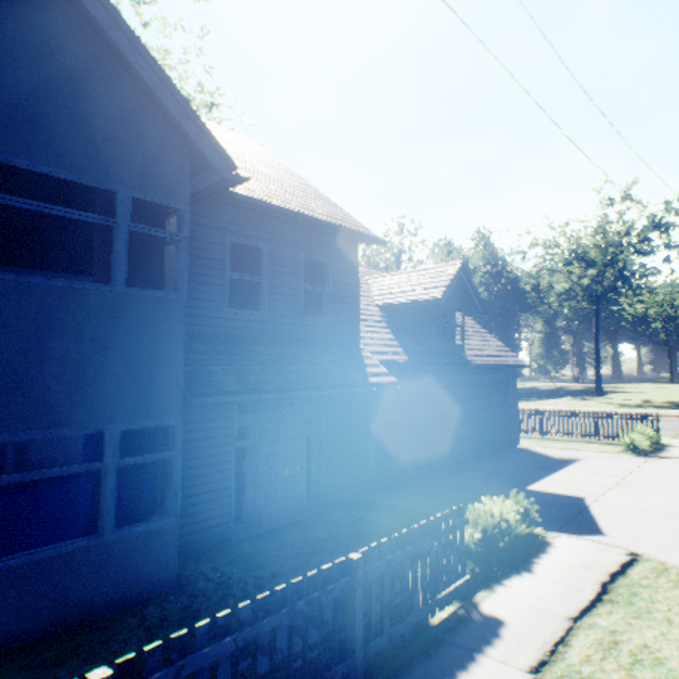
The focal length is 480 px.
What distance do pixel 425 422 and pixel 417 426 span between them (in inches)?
16.5

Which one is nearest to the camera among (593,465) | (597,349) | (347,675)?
(347,675)

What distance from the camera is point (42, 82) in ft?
22.3

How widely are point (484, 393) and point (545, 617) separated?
12.2 m

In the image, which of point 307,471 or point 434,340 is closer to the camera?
point 307,471

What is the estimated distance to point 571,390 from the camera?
61829mm

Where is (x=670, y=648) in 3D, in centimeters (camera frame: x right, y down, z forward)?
(374, 347, 518)

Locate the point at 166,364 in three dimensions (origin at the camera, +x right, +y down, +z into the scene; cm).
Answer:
(-268, 36, 787)

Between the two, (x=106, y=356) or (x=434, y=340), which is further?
(x=434, y=340)

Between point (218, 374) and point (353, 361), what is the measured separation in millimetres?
3877

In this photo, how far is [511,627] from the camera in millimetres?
5862

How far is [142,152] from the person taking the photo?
25.3 feet

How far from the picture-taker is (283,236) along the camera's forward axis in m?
11.1

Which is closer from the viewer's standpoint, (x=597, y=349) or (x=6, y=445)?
(x=6, y=445)

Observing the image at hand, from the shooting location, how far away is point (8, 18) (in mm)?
6538

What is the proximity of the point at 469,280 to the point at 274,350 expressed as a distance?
8.97 metres

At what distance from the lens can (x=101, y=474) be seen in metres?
7.23

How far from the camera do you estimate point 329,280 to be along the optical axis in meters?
12.1

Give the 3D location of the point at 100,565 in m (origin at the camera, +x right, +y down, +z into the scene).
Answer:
(-3.23, 3.07, 7.12)

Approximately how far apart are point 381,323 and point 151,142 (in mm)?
9387

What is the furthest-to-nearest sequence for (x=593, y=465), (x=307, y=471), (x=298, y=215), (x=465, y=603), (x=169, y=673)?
(x=593, y=465) > (x=307, y=471) > (x=298, y=215) > (x=465, y=603) > (x=169, y=673)

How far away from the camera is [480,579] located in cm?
702

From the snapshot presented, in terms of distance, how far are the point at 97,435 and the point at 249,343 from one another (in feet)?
11.0
